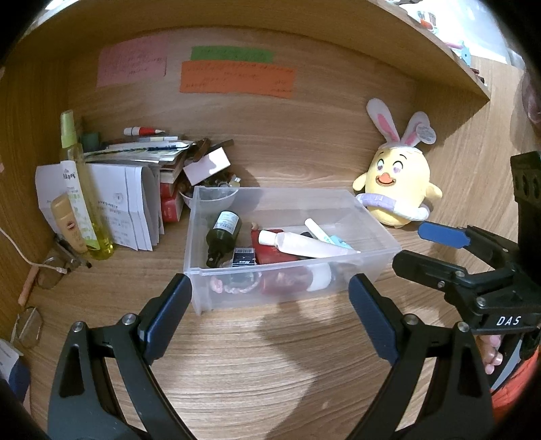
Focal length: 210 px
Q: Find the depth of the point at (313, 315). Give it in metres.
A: From the look of it, the point at (313, 315) is 0.23 m from the camera.
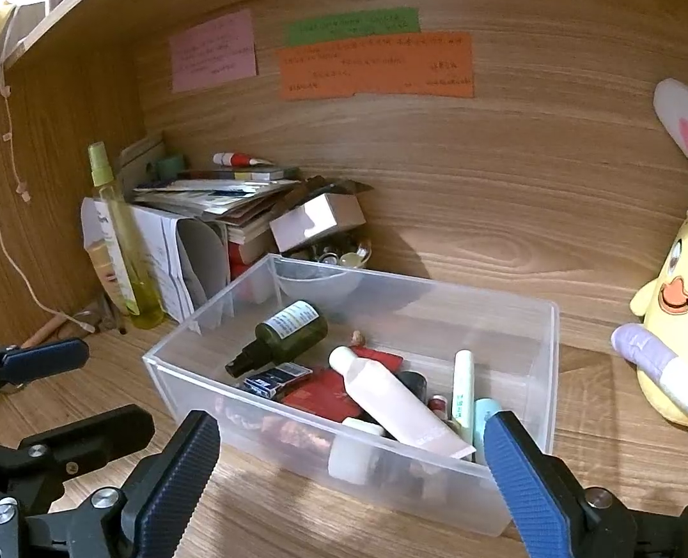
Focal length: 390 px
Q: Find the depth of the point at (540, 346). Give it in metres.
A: From the look of it, the point at (540, 346) is 0.28 m from the camera.
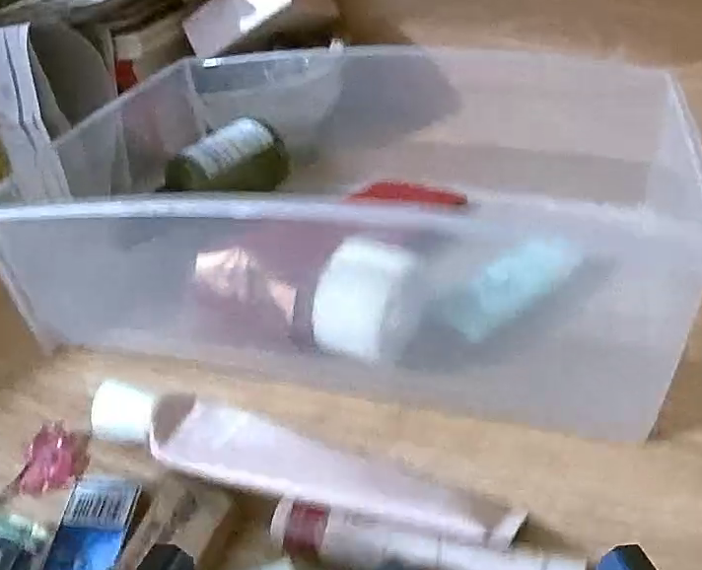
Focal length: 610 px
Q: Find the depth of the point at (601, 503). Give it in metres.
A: From the look of it, the point at (601, 503) is 0.16 m from the camera.
